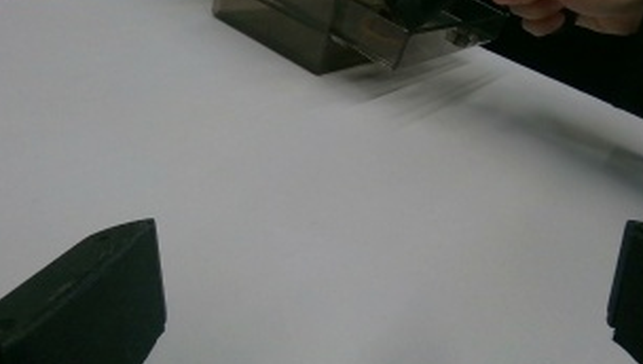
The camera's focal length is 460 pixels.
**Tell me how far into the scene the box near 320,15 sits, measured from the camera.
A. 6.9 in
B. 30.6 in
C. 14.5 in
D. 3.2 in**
C. 14.5 in

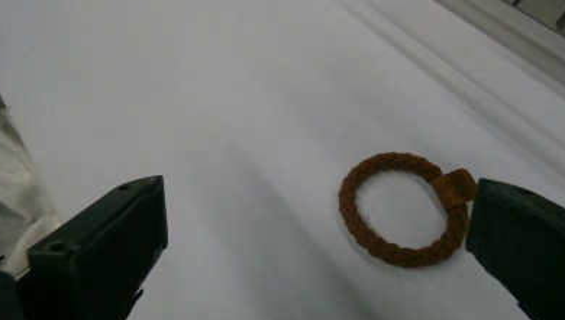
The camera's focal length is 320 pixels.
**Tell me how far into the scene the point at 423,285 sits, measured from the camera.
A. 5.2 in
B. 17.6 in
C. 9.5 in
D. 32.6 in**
A. 5.2 in

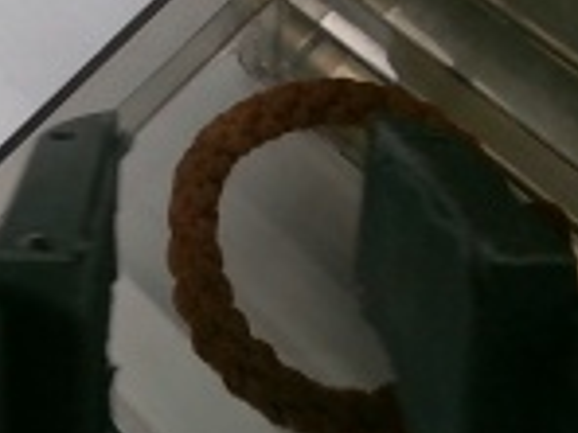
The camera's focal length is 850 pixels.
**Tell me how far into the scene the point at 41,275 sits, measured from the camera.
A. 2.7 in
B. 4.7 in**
A. 2.7 in

